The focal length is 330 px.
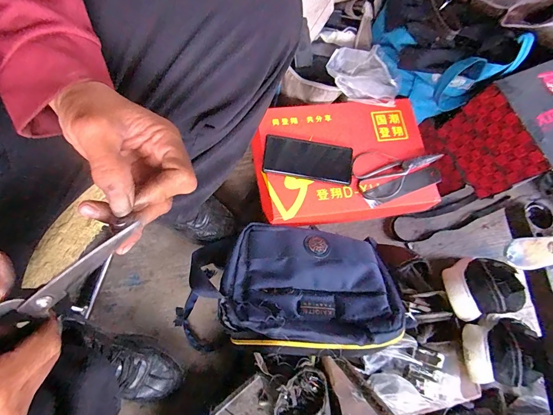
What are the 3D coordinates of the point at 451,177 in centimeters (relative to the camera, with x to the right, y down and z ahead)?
(33.4, -5.9, 68.0)

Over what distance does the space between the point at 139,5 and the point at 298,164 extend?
0.351 meters

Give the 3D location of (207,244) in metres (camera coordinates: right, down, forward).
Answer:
(-0.129, 0.067, 0.593)

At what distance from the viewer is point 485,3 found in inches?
21.12

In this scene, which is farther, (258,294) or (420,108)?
(420,108)

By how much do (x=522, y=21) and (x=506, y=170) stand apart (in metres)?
0.226

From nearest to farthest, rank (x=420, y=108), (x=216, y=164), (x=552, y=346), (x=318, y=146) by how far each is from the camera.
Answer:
(x=552, y=346) < (x=216, y=164) < (x=318, y=146) < (x=420, y=108)

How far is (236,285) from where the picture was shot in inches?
21.05

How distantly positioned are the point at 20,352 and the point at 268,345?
1.110 feet

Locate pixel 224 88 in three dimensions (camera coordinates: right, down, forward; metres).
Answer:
(-0.050, -0.112, 0.308)

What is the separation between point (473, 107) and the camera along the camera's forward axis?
59.2cm

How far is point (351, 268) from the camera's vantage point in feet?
1.759

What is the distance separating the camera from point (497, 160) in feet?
1.937

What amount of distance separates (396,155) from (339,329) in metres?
0.312

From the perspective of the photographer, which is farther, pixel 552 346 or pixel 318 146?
pixel 318 146

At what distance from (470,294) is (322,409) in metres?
0.288

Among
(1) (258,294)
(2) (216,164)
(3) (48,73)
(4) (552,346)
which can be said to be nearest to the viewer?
(3) (48,73)

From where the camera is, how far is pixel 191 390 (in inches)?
21.73

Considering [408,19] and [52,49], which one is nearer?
[52,49]

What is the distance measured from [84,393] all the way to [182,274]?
0.811 ft

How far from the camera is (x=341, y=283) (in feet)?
1.737

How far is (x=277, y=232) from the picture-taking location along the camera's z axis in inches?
22.05

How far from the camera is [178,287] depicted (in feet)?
1.985
